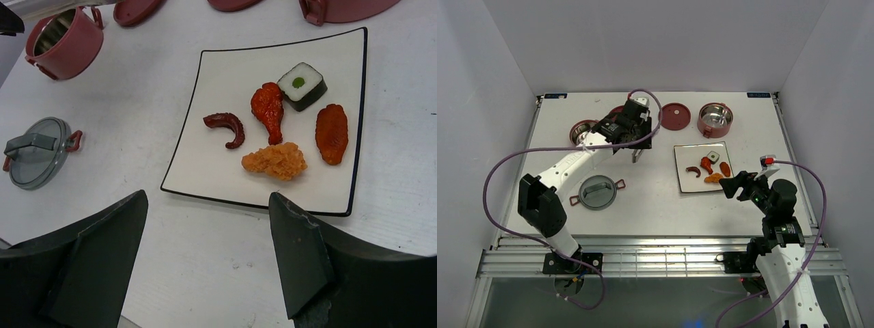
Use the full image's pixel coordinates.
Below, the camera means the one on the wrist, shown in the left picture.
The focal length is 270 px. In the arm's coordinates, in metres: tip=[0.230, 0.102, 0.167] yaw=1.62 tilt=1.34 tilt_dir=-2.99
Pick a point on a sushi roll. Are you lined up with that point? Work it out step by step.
Sushi roll: pixel (302, 86)
Going straight down, the gripper lands at: (273, 242)
Error right in the picture ≈ 0.053 m
Error up in the picture ≈ 0.159 m
Picture right, in the arm's axes = (cos(yaw), sin(yaw)) = (cos(1.62), sin(1.62)) = (-0.049, 0.999)
Picture up, in the arm's axes = (-sin(yaw), cos(yaw)) = (-0.999, -0.049)
Move = error right * picture right + error up * picture up = 0.053 * (-0.049, 0.999) + 0.159 * (-0.999, -0.049) = (-0.161, 0.045) m
New position = tip + move = (0.230, 0.102) + (-0.161, 0.045) = (0.069, 0.147) m
Distance to move = sqrt((-0.161)^2 + 0.045^2) = 0.167 m
Lined up (within 0.02 m)? 0.167 >= 0.02, so no
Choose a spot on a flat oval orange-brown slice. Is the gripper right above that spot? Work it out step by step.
Flat oval orange-brown slice: pixel (332, 133)
Going straight down, the gripper lands at: (273, 242)
Error right in the picture ≈ 0.074 m
Error up in the picture ≈ 0.096 m
Picture right, in the arm's axes = (cos(yaw), sin(yaw)) = (cos(1.62), sin(1.62)) = (-0.049, 0.999)
Picture up, in the arm's axes = (-sin(yaw), cos(yaw)) = (-0.999, -0.049)
Move = error right * picture right + error up * picture up = 0.074 * (-0.049, 0.999) + 0.096 * (-0.999, -0.049) = (-0.100, 0.069) m
New position = tip + move = (0.230, 0.102) + (-0.100, 0.069) = (0.130, 0.171) m
Distance to move = sqrt((-0.100)^2 + 0.069^2) = 0.121 m
Lined up (within 0.02 m)? 0.121 >= 0.02, so no
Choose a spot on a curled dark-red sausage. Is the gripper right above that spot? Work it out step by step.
Curled dark-red sausage: pixel (235, 126)
Going straight down, the gripper lands at: (273, 242)
Error right in the picture ≈ -0.030 m
Error up in the picture ≈ 0.136 m
Picture right, in the arm's axes = (cos(yaw), sin(yaw)) = (cos(1.62), sin(1.62)) = (-0.049, 0.999)
Picture up, in the arm's axes = (-sin(yaw), cos(yaw)) = (-0.999, -0.049)
Move = error right * picture right + error up * picture up = -0.030 * (-0.049, 0.999) + 0.136 * (-0.999, -0.049) = (-0.134, -0.037) m
New position = tip + move = (0.230, 0.102) + (-0.134, -0.037) = (0.096, 0.065) m
Distance to move = sqrt((-0.134)^2 + (-0.037)^2) = 0.139 m
Lined up (within 0.02 m)? 0.139 >= 0.02, so no
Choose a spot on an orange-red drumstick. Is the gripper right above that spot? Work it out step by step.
Orange-red drumstick: pixel (268, 111)
Going straight down, the gripper lands at: (273, 242)
Error right in the picture ≈ 0.014 m
Error up in the picture ≈ 0.136 m
Picture right, in the arm's axes = (cos(yaw), sin(yaw)) = (cos(1.62), sin(1.62)) = (-0.049, 0.999)
Picture up, in the arm's axes = (-sin(yaw), cos(yaw)) = (-0.999, -0.049)
Move = error right * picture right + error up * picture up = 0.014 * (-0.049, 0.999) + 0.136 * (-0.999, -0.049) = (-0.137, 0.007) m
New position = tip + move = (0.230, 0.102) + (-0.137, 0.007) = (0.093, 0.109) m
Distance to move = sqrt((-0.137)^2 + 0.007^2) = 0.137 m
Lined up (within 0.02 m)? 0.137 >= 0.02, so no
